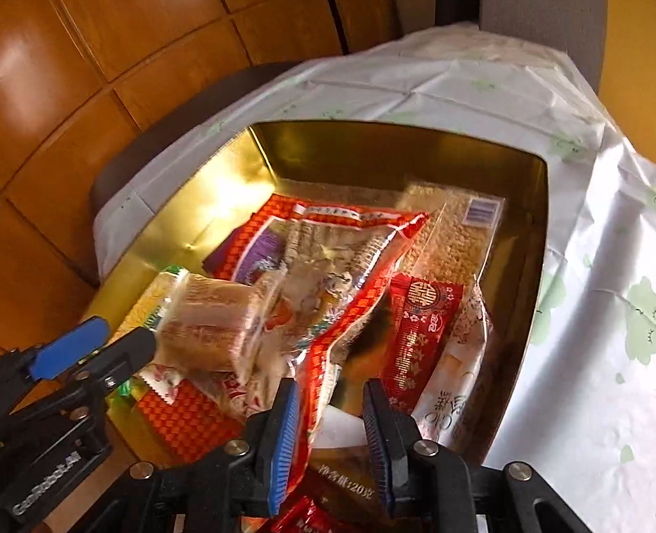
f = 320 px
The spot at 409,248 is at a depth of 16.5 cm.
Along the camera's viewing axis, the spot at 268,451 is 7.0 cm out.
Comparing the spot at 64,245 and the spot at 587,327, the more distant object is the spot at 64,245.
